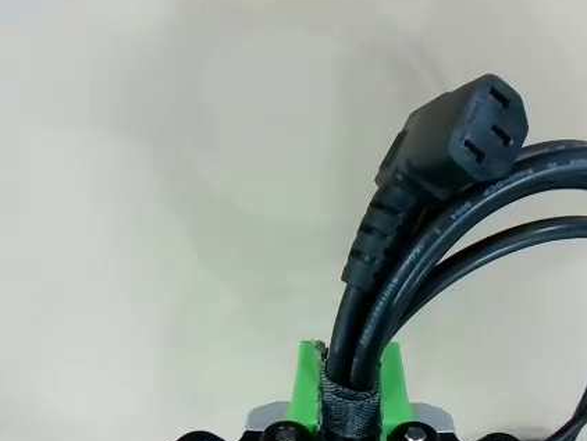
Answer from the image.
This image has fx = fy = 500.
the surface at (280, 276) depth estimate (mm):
286
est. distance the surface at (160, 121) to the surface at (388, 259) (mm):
188
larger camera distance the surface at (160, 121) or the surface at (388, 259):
surface at (160, 121)
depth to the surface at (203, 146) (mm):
275
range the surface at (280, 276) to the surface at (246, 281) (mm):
20
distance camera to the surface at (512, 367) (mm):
286
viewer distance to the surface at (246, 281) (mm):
288
